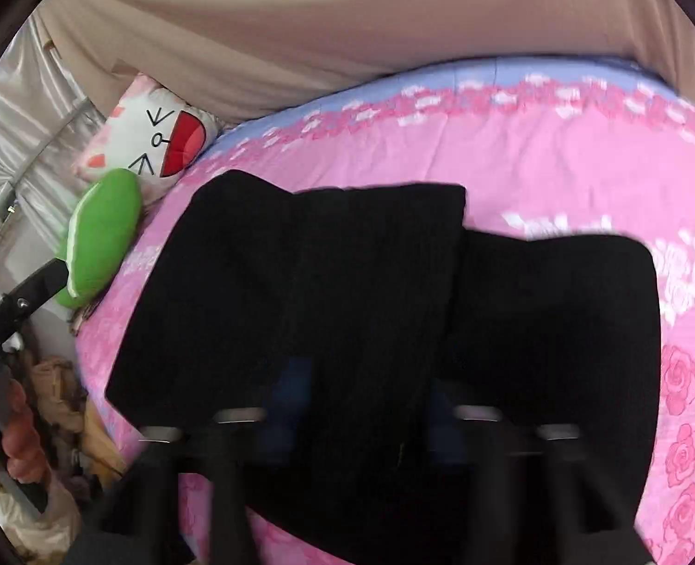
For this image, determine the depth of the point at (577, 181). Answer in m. 0.151 m.
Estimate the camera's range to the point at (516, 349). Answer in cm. 10.6 cm.
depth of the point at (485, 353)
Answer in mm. 109 mm.
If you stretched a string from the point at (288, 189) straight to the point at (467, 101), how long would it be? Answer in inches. 9.6 in.
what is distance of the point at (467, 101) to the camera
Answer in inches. 10.9 in.
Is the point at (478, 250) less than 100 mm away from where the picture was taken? No.
